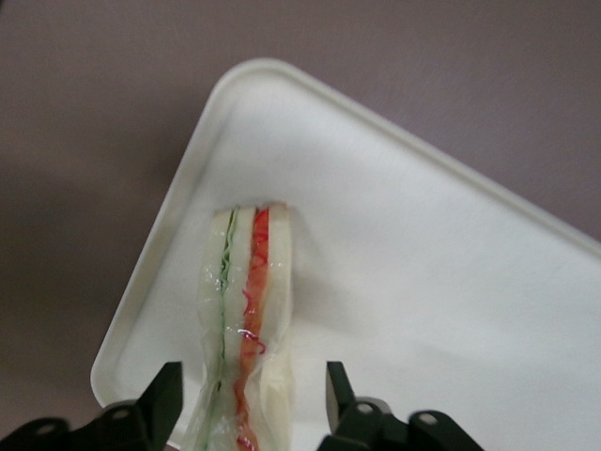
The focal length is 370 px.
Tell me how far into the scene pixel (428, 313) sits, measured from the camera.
~23.5cm.
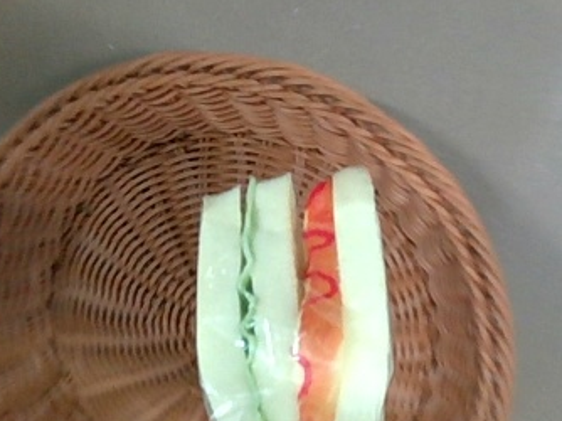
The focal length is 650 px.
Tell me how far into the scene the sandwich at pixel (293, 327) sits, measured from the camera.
~14.2cm.
